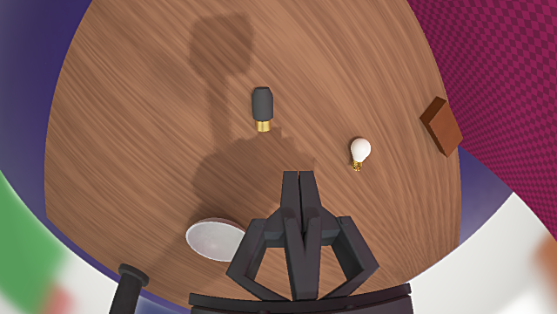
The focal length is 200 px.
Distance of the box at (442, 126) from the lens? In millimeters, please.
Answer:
192
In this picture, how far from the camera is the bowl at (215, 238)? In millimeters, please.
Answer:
285
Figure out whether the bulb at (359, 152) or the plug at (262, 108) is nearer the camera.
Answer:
plug
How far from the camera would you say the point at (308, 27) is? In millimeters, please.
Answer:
157
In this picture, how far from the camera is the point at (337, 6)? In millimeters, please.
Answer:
146
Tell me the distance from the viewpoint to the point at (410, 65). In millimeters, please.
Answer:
175
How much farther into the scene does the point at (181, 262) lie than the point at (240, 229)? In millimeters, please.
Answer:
90
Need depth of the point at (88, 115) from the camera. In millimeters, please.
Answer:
174
